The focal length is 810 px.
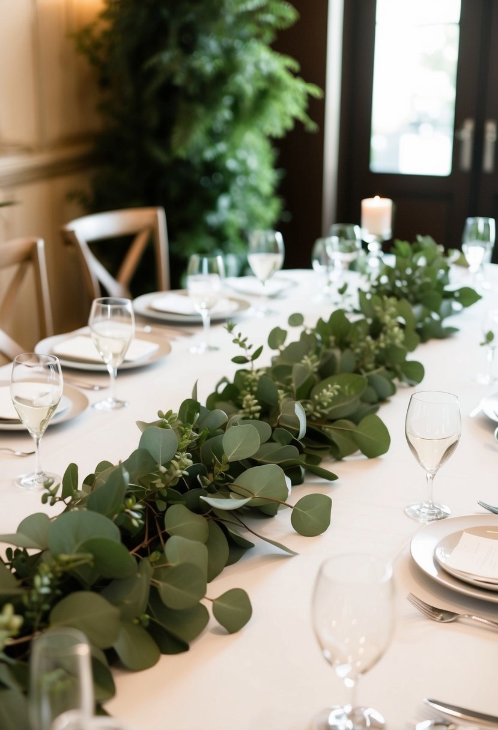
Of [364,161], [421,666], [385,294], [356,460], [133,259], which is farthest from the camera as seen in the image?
[364,161]

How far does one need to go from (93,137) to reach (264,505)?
134 inches

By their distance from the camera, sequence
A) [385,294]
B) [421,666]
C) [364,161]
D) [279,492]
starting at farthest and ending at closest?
[364,161]
[385,294]
[279,492]
[421,666]

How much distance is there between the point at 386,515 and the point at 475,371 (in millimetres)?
699

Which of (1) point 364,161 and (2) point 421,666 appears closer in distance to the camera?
(2) point 421,666

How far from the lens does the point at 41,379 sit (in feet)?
3.65

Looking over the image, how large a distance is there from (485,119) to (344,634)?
163 inches

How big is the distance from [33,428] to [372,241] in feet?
4.83

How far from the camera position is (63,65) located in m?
3.78

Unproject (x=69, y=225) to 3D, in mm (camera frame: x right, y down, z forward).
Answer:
(-568, -442, 2564)

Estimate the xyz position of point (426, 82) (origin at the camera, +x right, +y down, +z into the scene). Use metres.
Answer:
(0.96, -1.53, 4.38)

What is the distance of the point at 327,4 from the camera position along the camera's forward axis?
13.8 ft

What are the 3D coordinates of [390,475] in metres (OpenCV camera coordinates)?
(0.21, 0.16, 1.19)

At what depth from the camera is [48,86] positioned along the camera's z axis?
3.70 metres

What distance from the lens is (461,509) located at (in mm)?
1095

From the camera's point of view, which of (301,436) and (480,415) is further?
(480,415)

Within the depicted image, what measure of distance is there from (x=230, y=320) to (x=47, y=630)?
1393 millimetres

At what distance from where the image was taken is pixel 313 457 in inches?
47.0

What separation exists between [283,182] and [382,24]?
0.99 metres

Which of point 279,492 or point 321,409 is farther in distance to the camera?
point 321,409

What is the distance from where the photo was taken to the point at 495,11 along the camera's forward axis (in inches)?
161

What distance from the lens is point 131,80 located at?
144 inches

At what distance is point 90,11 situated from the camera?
388 centimetres
